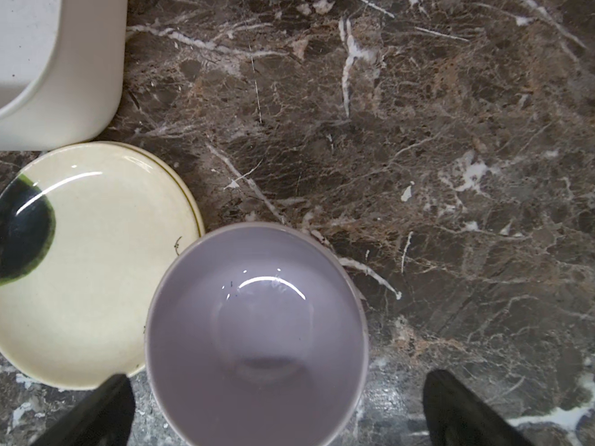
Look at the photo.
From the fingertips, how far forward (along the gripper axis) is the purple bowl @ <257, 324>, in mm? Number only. 95
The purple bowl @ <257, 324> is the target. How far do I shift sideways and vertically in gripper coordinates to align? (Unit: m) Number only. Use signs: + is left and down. (+0.013, +0.071)
